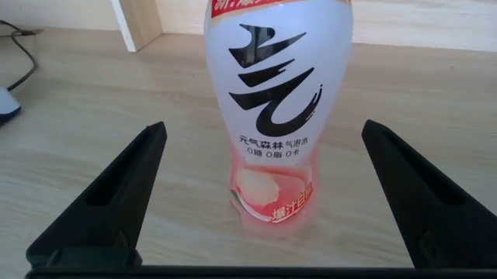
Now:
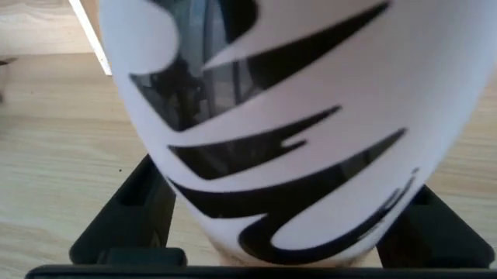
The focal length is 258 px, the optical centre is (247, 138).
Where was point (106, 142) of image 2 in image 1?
[132, 106]
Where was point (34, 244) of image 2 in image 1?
[83, 173]
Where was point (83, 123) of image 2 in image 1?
[111, 90]
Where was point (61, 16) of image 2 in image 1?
out of view
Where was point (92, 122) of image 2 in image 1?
[119, 90]
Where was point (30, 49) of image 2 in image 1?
[56, 22]
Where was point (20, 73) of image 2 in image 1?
[49, 43]
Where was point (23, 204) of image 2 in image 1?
[70, 147]
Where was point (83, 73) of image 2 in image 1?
[107, 48]
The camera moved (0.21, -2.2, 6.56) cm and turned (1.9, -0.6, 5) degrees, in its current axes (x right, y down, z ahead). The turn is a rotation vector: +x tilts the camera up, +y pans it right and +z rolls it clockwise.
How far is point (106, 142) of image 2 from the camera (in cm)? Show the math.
Match in image 1: (132, 106)
Lens distortion: small
With the camera's turn undone = (132, 106) rotated by (-1.9, 0.6, -5) degrees = (134, 125)
Disparity in x = 134 - 106 = 28 px
Pixels from centre = 134 - 247 = -113 px
Depth = (focal length · move right - pixels from centre · move ahead) / disparity = (258 · 0.21 - (-113) · 6.56) / 28 = (54.18 - (-741.28)) / 28 = 795.46 / 28 = 28.4 cm
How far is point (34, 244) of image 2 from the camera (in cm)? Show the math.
Match in image 1: (83, 173)
Lens distortion: small
With the camera's turn undone = (83, 173) rotated by (-1.9, 0.6, -5) degrees = (90, 196)
Disparity in x = 90 - 34 = 56 px
Pixels from centre = 90 - 247 = -157 px
Depth = (focal length · move right - pixels from centre · move ahead) / disparity = (258 · 0.21 - (-157) · 6.56) / 56 = (54.18 - (-1029.92)) / 56 = 1084.1 / 56 = 19.4 cm
